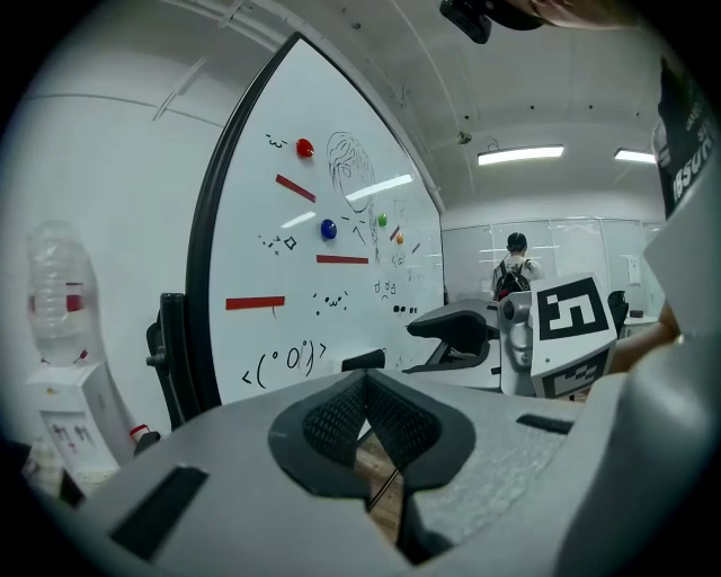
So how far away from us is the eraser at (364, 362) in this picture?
Its depth is about 26.1 centimetres.
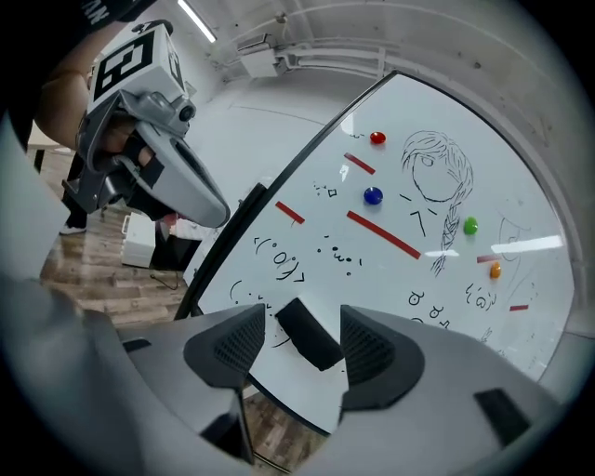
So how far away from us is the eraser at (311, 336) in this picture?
Its depth is about 16.8 centimetres.
